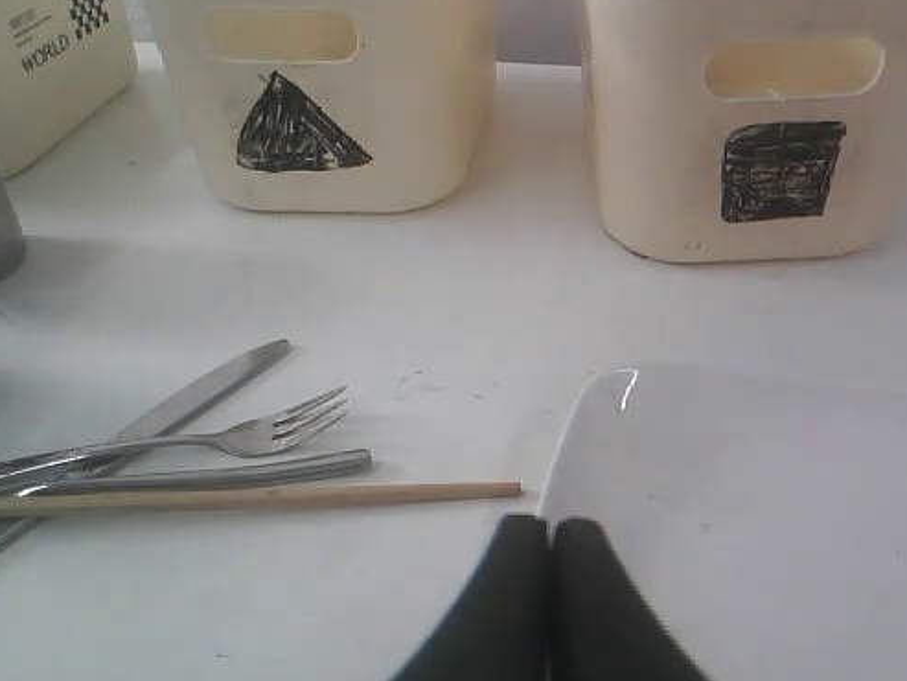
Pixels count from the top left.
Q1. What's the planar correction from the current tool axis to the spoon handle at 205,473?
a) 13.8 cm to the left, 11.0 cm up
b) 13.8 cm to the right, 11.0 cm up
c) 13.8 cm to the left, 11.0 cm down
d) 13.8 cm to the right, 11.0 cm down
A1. c

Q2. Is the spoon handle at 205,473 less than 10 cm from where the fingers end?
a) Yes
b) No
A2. b

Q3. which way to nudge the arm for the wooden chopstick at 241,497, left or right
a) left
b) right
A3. a

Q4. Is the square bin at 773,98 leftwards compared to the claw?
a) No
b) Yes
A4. a

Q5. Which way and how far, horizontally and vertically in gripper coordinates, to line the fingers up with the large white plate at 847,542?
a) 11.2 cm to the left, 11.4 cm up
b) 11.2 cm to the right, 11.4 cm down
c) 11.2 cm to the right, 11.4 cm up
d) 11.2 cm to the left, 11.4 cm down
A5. b

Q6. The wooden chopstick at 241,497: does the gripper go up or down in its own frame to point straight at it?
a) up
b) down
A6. b

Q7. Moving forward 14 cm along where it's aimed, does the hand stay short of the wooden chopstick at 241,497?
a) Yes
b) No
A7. a

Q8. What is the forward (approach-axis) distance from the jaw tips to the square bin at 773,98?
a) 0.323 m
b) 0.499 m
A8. a

